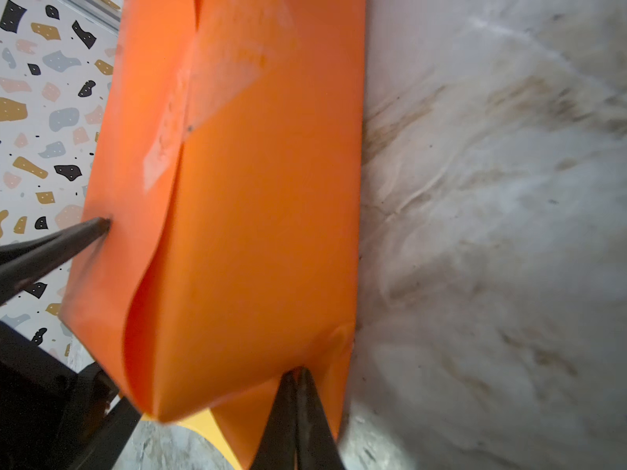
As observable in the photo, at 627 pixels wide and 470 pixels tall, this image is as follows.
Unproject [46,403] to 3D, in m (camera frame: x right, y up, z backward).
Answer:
(-0.130, -0.076, -0.120)

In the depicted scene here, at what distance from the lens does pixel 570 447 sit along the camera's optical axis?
6.9 cm

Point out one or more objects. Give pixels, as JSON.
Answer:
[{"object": "paper", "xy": [252, 204]}]

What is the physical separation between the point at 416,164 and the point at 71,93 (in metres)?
0.730

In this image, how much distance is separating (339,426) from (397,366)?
0.117 ft

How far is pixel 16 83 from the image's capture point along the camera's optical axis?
459mm

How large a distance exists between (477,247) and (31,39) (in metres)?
0.788

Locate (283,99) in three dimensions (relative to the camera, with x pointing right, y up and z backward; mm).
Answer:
(-9, 39, -79)

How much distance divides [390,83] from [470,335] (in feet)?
0.318

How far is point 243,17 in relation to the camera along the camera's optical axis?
0.072 metres

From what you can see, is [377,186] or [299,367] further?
[377,186]

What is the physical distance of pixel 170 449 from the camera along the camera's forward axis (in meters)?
0.189

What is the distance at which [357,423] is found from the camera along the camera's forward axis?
10.4 cm

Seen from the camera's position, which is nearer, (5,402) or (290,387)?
(290,387)

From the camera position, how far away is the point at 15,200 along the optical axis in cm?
47.2

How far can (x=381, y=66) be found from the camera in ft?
0.397

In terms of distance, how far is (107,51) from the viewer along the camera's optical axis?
551 millimetres
